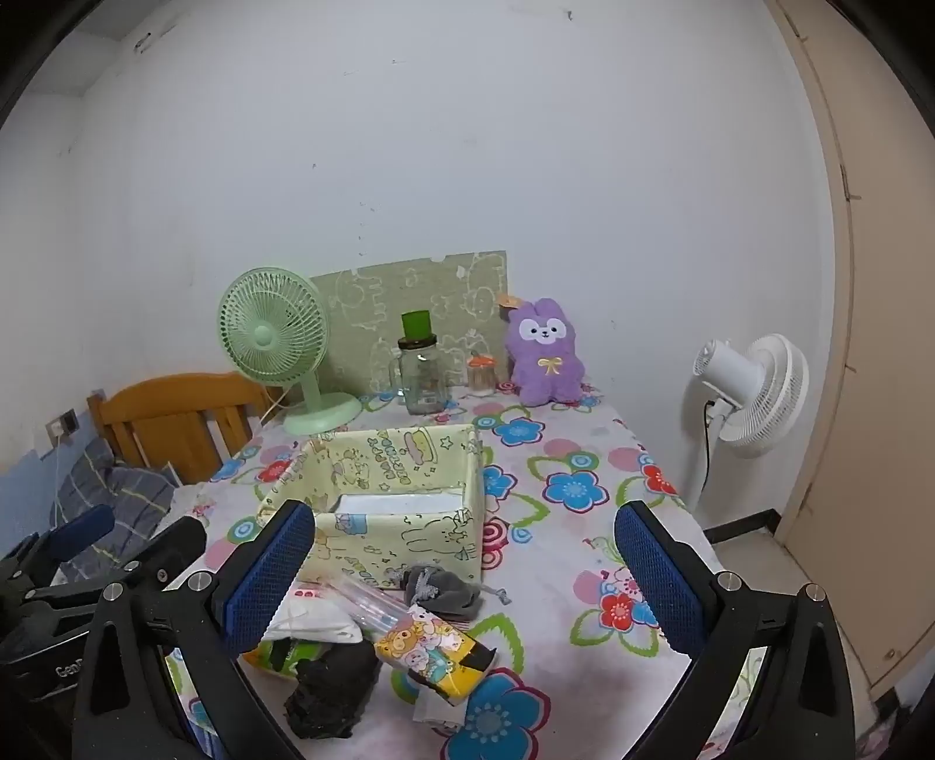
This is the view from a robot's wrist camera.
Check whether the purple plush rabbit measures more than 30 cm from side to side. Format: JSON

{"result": false}

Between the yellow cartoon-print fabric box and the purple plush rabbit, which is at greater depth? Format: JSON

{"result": "purple plush rabbit"}

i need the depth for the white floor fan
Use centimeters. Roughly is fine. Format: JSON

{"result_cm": 56}

